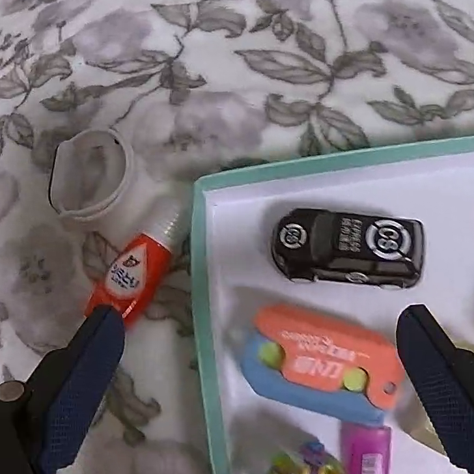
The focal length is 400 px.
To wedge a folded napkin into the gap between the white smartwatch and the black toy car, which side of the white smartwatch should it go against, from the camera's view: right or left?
right
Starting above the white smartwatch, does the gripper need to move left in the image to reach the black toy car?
no
